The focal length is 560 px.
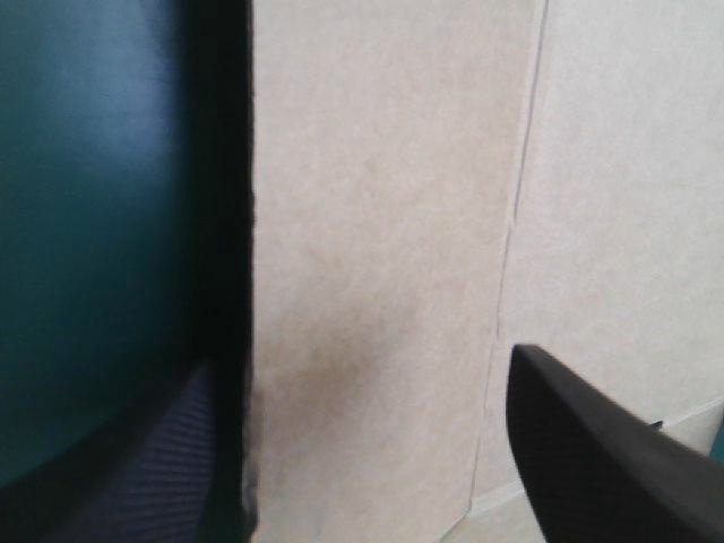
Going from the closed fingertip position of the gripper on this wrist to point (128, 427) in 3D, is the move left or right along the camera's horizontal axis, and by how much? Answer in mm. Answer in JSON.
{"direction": "left", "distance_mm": 37}

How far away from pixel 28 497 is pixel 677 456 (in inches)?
3.26

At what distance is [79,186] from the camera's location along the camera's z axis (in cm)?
11.1

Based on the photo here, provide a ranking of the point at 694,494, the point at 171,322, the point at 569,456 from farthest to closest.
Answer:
1. the point at 171,322
2. the point at 569,456
3. the point at 694,494

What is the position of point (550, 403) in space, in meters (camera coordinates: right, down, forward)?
(0.033, 0.027, 0.096)

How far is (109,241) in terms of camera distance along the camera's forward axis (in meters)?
0.12

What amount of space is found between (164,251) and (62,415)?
41 millimetres

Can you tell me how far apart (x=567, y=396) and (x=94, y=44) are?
0.10 metres

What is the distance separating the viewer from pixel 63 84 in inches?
4.10

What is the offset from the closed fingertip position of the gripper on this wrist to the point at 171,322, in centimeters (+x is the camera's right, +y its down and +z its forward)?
(-4.4, -1.4, 0.7)

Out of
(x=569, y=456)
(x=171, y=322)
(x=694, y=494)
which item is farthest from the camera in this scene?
(x=171, y=322)

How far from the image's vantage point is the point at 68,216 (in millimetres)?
111

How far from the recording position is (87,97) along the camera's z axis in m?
0.11

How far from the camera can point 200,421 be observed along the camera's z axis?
106 millimetres

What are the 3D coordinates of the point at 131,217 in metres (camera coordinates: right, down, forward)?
(-0.047, -0.005, 0.116)

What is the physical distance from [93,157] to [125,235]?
0.055 feet

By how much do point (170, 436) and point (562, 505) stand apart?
0.07 m

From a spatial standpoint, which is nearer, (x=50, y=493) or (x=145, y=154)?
(x=50, y=493)

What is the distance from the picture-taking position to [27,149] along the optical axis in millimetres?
104

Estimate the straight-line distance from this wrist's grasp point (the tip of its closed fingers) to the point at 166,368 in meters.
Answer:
0.05

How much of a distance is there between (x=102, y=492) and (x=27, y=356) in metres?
0.06

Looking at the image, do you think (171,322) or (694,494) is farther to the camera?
(171,322)

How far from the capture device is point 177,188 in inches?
4.67

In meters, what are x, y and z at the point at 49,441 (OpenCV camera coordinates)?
(-0.066, 0.043, 0.121)

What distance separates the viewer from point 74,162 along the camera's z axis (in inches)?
4.27

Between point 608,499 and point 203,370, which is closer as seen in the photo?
point 608,499
